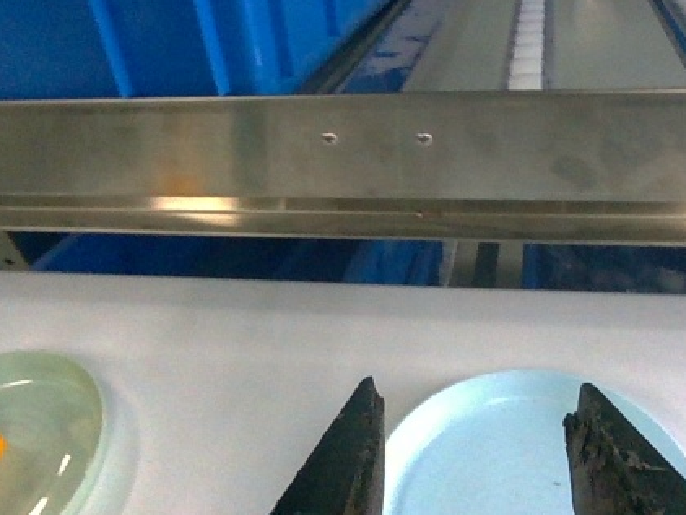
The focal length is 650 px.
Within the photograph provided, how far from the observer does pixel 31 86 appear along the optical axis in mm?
432

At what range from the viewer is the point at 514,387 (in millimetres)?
407

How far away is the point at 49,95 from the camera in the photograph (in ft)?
1.417

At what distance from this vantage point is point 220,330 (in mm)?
508

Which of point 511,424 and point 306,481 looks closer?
point 306,481

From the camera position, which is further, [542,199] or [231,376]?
[231,376]

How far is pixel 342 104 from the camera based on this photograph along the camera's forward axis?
1.226 ft

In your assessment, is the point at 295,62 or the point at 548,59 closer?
the point at 295,62

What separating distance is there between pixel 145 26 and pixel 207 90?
47mm

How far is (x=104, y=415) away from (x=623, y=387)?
0.333 meters

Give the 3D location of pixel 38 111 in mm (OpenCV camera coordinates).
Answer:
(-191, -92, 432)

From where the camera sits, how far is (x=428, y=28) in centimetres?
48.3

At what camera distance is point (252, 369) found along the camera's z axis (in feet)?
1.551

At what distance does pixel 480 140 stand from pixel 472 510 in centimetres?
20.9

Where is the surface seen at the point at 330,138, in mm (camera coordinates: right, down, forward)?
(-7, -71, 392)

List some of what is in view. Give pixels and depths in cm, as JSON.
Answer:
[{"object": "light blue plate", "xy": [525, 463], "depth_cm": 37.3}, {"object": "green plate", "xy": [39, 421], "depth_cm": 46.2}]

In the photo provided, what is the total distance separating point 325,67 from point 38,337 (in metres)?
0.310

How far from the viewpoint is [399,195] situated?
1.328 ft
